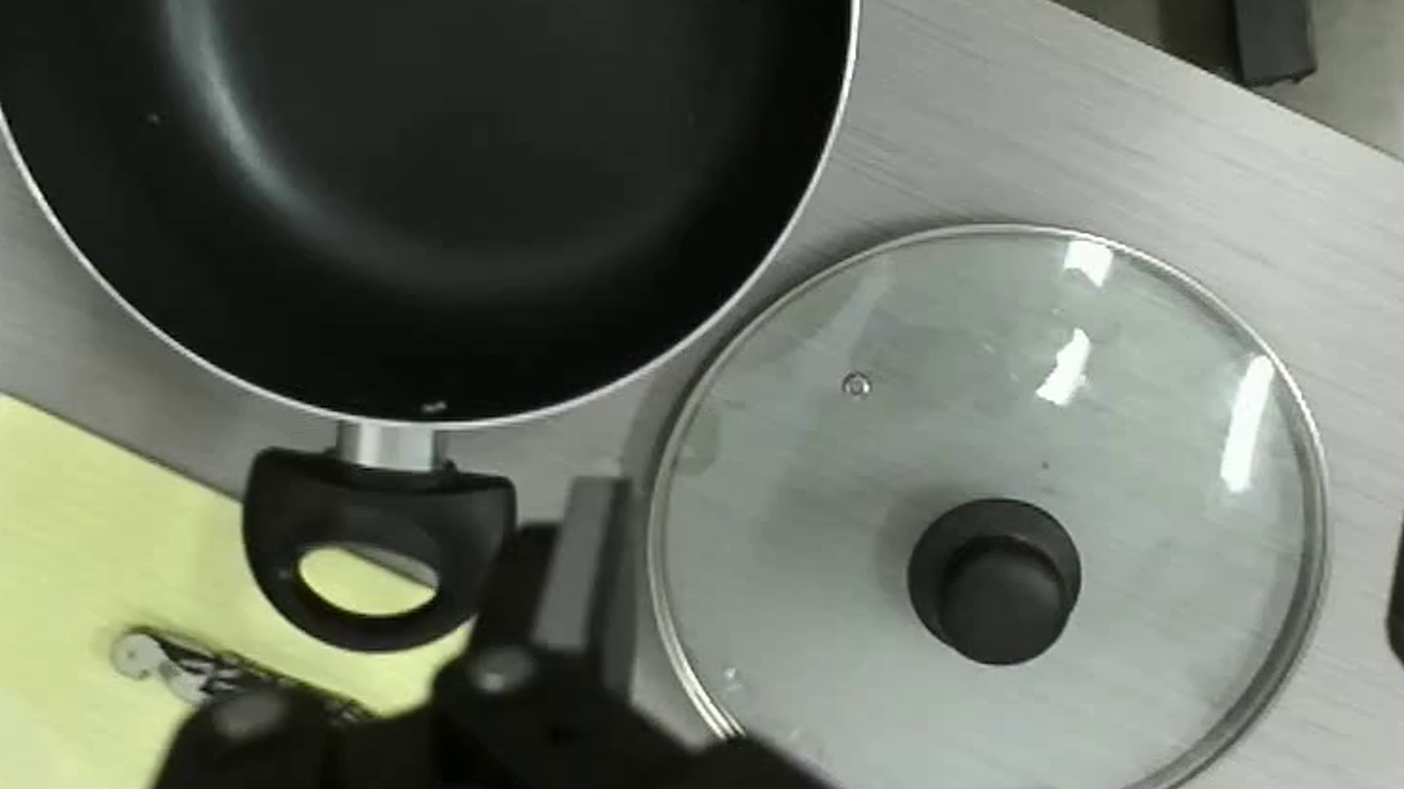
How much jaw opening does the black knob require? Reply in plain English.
57 mm or so.
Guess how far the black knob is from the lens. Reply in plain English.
Depth: 460 mm.
